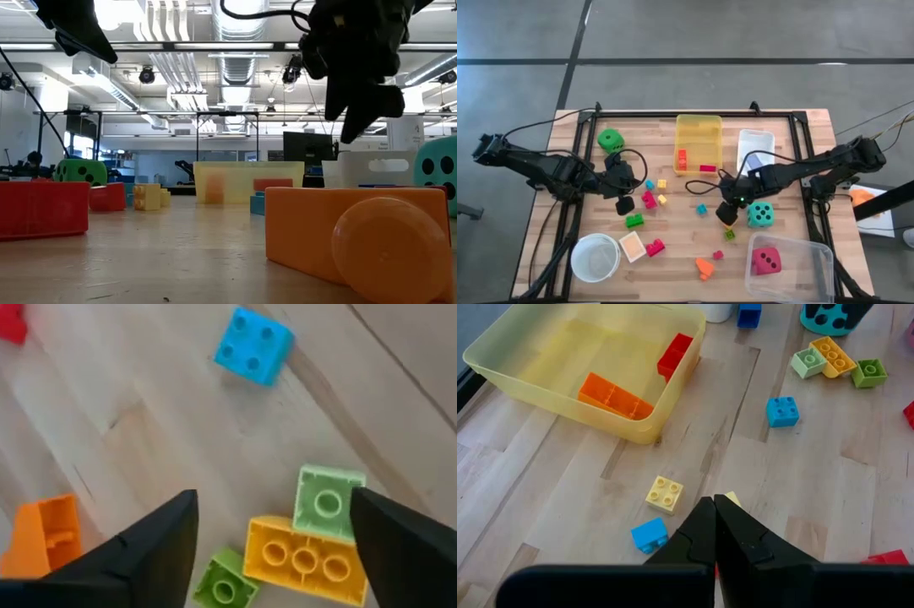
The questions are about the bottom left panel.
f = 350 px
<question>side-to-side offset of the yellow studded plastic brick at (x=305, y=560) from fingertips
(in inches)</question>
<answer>right: 0.7</answer>
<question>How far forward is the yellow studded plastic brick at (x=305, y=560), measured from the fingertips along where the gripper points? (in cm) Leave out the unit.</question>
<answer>5.3</answer>
